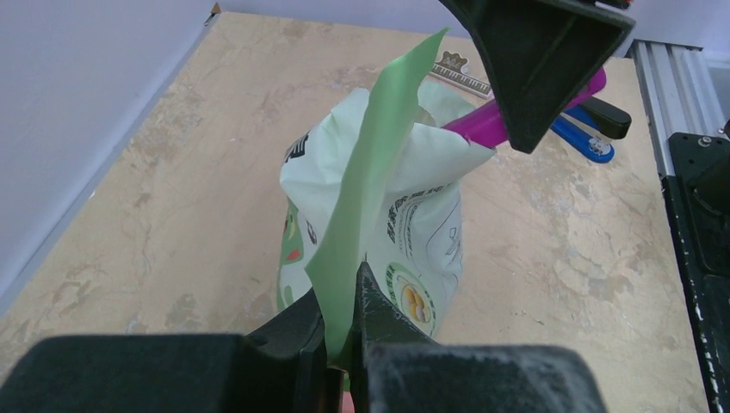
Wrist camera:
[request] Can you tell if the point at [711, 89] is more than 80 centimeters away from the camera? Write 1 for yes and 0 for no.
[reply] 0
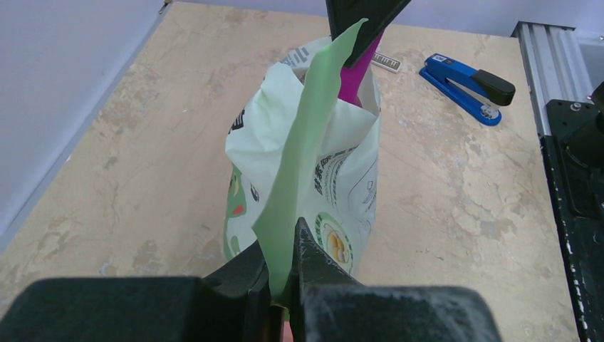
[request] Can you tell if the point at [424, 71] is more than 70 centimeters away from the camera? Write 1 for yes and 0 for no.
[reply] 0
